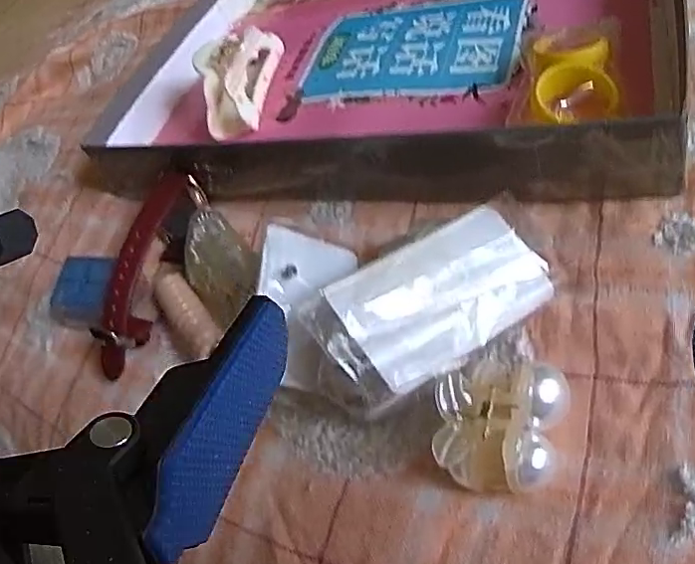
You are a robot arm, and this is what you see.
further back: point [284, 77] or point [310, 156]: point [284, 77]
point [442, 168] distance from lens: 23 centimeters
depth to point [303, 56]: 35 centimeters
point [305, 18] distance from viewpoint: 38 centimeters
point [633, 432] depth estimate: 17 centimeters
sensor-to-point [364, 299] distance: 18 centimeters
